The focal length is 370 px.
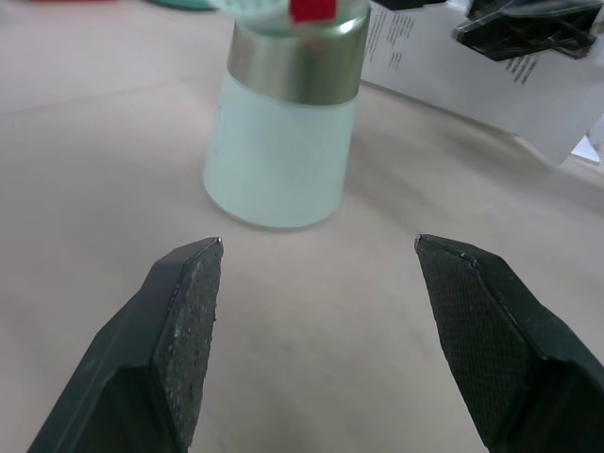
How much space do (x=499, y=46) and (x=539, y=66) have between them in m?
0.126

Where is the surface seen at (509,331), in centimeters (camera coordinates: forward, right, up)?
(6.2, 3.5, -1.8)

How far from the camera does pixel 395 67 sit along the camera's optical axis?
0.345m

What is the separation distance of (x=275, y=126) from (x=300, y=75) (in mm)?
25

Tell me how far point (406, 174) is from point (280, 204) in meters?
0.110

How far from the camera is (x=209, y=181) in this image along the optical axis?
0.201 m

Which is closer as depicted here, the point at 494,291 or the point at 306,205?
the point at 494,291

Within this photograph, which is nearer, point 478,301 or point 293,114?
point 478,301

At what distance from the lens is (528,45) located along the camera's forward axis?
0.651ft

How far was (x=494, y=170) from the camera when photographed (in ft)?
0.962

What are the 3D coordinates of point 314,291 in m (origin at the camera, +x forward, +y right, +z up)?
(0.170, 0.006, -0.029)

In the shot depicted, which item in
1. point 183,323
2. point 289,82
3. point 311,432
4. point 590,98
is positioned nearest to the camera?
point 183,323

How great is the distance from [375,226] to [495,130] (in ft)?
0.724

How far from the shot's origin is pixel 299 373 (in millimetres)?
134

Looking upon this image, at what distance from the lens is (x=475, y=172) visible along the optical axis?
0.284 metres

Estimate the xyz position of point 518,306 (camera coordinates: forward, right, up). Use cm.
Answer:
(6.4, 3.8, -1.4)

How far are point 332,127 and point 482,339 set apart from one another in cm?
13.0

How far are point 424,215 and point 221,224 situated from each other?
0.121 meters

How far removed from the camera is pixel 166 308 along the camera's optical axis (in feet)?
0.208

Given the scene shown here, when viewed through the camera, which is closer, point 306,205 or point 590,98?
point 306,205

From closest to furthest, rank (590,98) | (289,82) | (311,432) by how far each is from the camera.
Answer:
(311,432), (289,82), (590,98)

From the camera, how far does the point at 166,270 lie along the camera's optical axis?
7.3 cm

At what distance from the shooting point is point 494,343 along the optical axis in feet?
0.217
